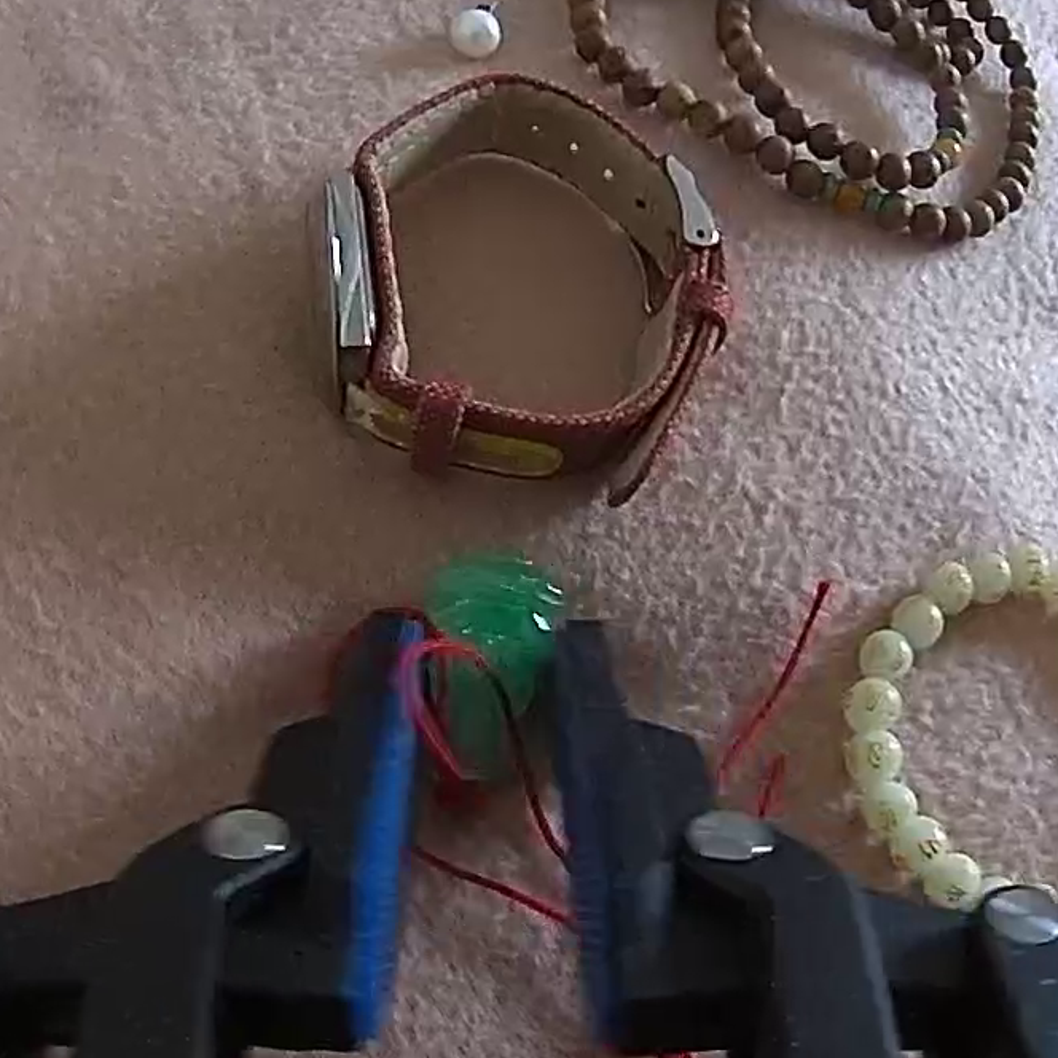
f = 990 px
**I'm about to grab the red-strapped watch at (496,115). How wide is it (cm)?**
I'd put it at 5.4 centimeters.

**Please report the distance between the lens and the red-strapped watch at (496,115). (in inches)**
5.7 inches.

